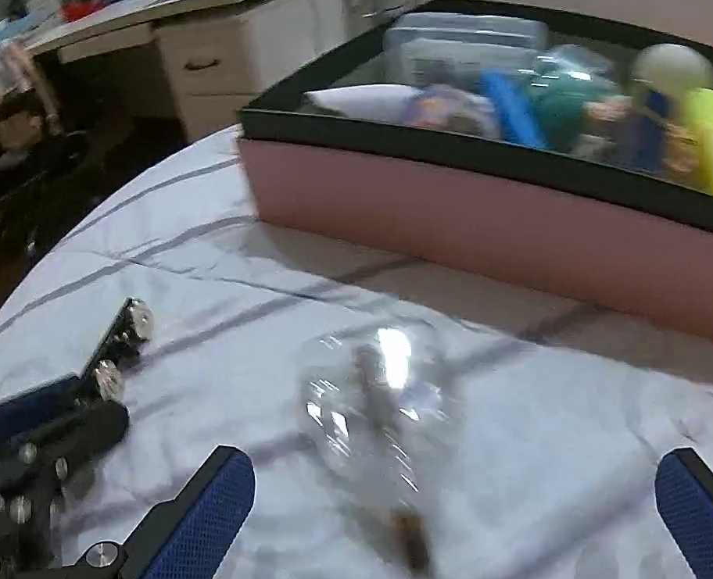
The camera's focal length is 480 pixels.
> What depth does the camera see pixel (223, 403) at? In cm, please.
It's 15.7 cm away.
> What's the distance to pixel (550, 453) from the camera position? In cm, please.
I'd say 12.7 cm.
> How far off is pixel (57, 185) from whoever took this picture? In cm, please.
Depth: 146.4 cm.
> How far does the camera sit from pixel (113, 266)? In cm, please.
I'd say 22.1 cm.
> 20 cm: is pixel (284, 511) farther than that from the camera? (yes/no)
No
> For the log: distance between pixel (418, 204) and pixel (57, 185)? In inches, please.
My estimate is 68.4 in.
